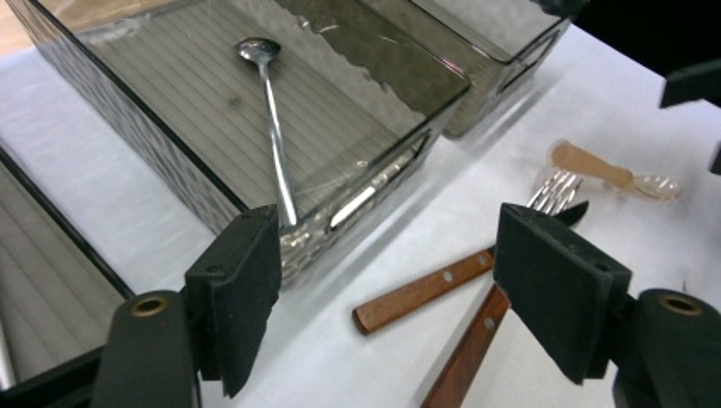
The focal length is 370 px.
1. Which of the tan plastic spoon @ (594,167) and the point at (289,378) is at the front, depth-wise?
The point at (289,378).
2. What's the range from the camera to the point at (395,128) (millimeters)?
Roughly 284 millimeters.
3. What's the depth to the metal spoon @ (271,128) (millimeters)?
Roughly 265 millimeters.
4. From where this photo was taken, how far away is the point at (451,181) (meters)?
Roughly 0.276 meters.
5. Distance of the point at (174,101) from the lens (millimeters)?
Roughly 261 millimeters.
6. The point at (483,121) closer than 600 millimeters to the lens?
Yep.
